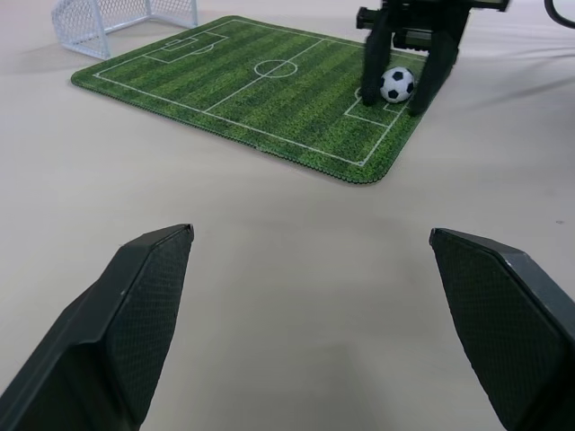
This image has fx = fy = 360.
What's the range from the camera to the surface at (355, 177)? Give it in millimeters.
The surface at (355, 177) appears at a camera distance of 177 mm.

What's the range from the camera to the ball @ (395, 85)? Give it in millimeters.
The ball @ (395, 85) appears at a camera distance of 227 mm.

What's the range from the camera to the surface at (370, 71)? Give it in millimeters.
The surface at (370, 71) appears at a camera distance of 231 mm.

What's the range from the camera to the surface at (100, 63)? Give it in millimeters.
The surface at (100, 63) appears at a camera distance of 273 mm.

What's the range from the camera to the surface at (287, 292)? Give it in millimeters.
The surface at (287, 292) appears at a camera distance of 124 mm.

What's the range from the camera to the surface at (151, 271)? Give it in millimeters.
The surface at (151, 271) appears at a camera distance of 72 mm.

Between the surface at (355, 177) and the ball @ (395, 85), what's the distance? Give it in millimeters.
As the crow flies, the surface at (355, 177) to the ball @ (395, 85) is 89 mm.

